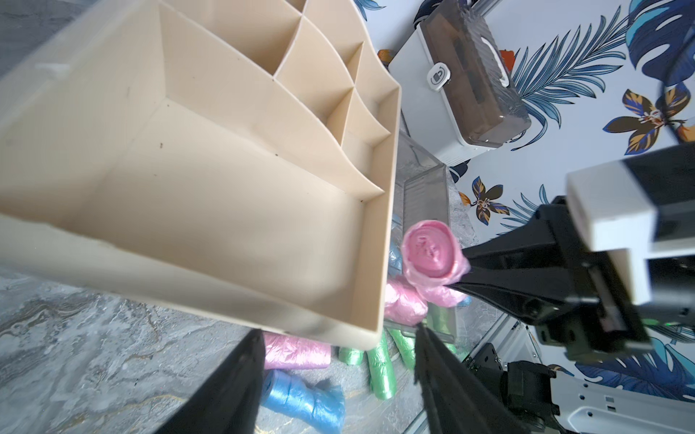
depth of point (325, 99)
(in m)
From the lens, point (325, 99) is about 0.178 m away.

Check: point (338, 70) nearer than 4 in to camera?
Nope.

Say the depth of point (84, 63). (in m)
Point (84, 63) lies at roughly 0.071 m from the camera.

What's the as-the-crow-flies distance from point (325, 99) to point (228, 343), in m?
The 3D distance between point (325, 99) and point (228, 343) comes to 0.296 m.

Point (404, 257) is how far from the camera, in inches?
From where the picture was taken, point (404, 257) is about 6.4 in away.

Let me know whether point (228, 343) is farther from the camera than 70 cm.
Nope.

